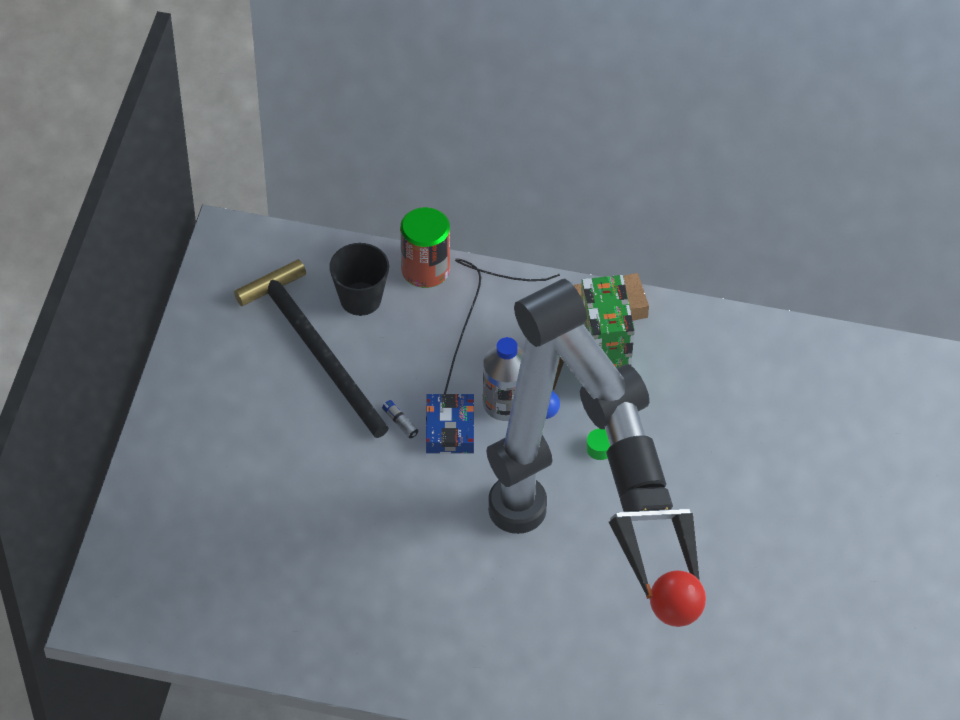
[request] How long would a straight line from the can at 425,247 to the box at 450,423 be?
[reply] That's roughly 0.28 m.
[request] How long would a straight line from the hammer at 311,338 to the cup at 359,277 be?
[reply] That's roughly 0.14 m.
[request] How long would a straight line from the spot at pixel 795,289 to the spot at pixel 505,41 be?
[reply] That's roughly 0.71 m.
[request] How long would a straight line from the spot at pixel 83,7 to the spot at pixel 271,274 be?
[reply] That's roughly 1.71 m.
[request] How long would a straight line from the spot at pixel 89,636 to the spot at pixel 463,394 be?
[reply] That's roughly 0.64 m.
[request] How far away from the viewer does the hammer at 311,338 sit?
[reply] Close to 4.10 m.
